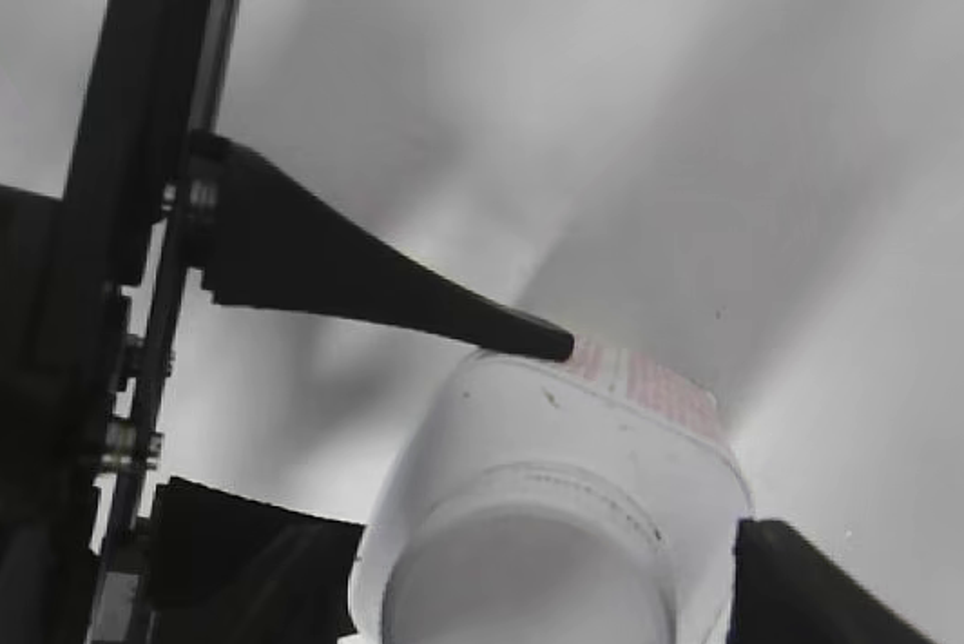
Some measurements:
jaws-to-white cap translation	0.1 cm to the left, 0.3 cm down, 0.6 cm back.
